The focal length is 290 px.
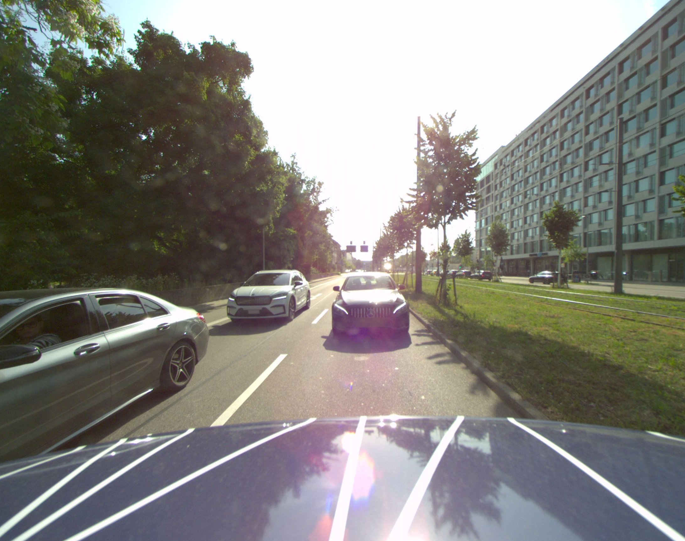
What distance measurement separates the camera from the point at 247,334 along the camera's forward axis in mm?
7919

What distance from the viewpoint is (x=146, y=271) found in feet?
40.1

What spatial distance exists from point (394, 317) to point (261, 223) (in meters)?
13.6

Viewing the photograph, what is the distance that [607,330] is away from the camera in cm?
639

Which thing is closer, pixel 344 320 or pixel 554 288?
pixel 344 320

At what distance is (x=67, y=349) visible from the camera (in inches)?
116

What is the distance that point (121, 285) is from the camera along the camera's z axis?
10.2 metres

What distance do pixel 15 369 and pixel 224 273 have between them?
17292 mm

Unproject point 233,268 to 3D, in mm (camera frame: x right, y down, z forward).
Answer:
(-7611, -127, 21046)

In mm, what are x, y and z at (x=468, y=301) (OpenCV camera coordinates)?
(5728, 1420, 12567)

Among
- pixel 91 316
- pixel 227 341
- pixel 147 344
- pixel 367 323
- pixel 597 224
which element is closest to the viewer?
pixel 91 316

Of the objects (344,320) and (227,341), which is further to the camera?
(227,341)

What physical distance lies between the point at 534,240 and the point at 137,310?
68.0 m

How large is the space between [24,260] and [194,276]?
6726 mm

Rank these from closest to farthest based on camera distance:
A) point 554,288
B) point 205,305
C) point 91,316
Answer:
point 91,316 → point 205,305 → point 554,288

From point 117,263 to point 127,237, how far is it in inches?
56.4

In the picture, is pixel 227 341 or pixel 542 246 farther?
pixel 542 246

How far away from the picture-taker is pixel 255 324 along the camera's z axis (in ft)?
30.1

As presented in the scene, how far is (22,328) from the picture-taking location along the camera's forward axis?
2.61 metres

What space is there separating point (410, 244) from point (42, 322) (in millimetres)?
19977

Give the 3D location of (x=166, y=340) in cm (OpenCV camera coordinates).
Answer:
(-218, 88, 376)

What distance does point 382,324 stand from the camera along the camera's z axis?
20.2 feet

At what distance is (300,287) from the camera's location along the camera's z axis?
972 cm
